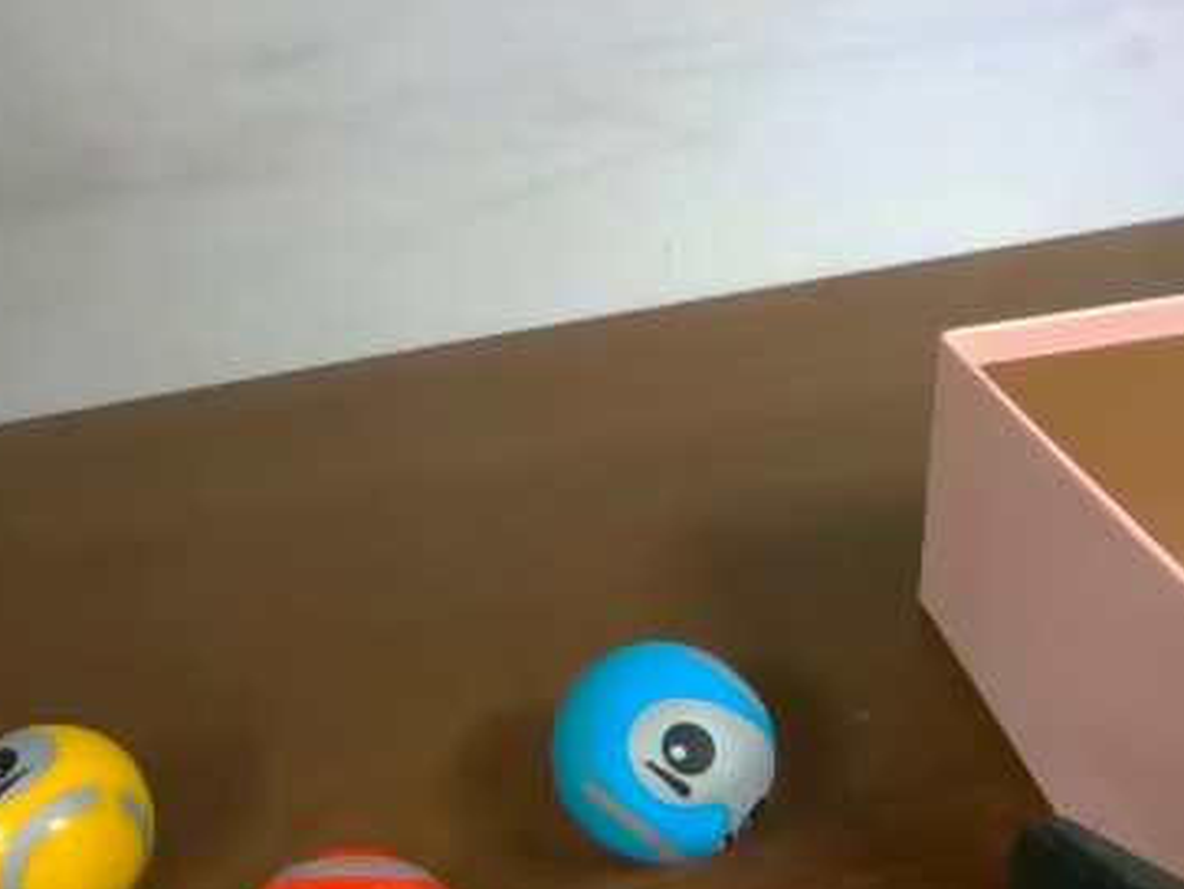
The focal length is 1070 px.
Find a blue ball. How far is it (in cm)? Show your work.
Location: (667, 746)
Edge pixels: (555, 752), (775, 752)
Size in pixels = 775 - 555 = 220 px
Physical size: about 5.6 cm
Distance from the camera = focal length * physical size / size in pixels = 1070 * 5.6 / 220 = 27.2 cm
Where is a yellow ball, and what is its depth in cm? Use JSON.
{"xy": [47, 802], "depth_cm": 27.6}
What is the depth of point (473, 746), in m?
0.35
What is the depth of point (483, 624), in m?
0.40
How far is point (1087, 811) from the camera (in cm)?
27.0
